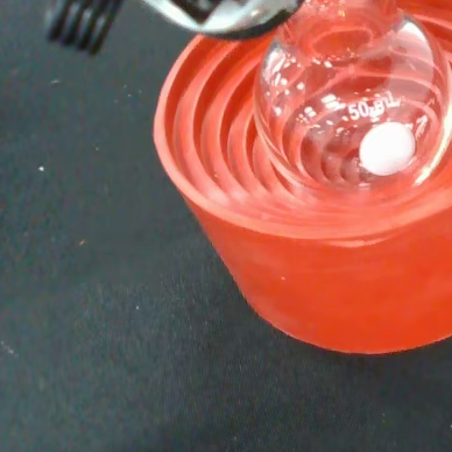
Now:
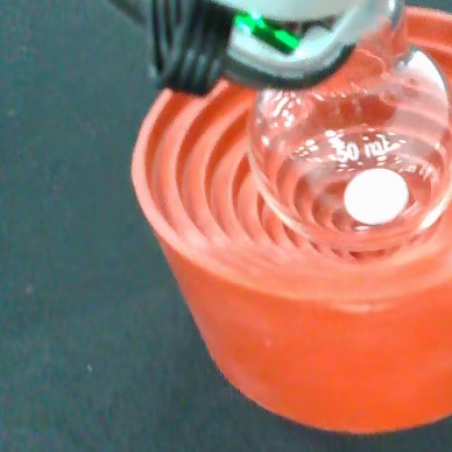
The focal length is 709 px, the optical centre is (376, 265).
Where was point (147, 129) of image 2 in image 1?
[165, 94]
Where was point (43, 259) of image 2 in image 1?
[92, 214]
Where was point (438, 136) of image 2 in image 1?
[424, 78]
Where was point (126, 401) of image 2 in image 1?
[171, 335]
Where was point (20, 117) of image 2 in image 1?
[61, 84]
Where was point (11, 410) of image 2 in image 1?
[74, 348]
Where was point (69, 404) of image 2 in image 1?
[123, 340]
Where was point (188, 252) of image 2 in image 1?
[205, 200]
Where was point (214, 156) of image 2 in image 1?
[228, 111]
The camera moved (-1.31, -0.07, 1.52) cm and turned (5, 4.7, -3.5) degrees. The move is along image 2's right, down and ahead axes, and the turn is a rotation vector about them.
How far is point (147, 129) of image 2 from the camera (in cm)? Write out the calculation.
Match in image 1: (165, 94)
Lens distortion: small
Without the rotation = (165, 94) rotated by (-5, -4.7, 3.5) degrees = (114, 140)
Disparity in x = 114 − 147 = -33 px
Pixels from centre = 114 − 376 = -262 px
Depth = (focal length × move right − pixels from centre × move ahead) / disparity = (709 × (-1.31) − (-262) × 1.52) / (-33) = (-928.79 − (-398.24)) / (-33) = -530.55 / (-33) = 16.1 cm
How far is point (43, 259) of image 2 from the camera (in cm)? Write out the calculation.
Match in image 1: (92, 214)
Lens distortion: too large to triangulate
Depth by eye ≈ 20.4 cm
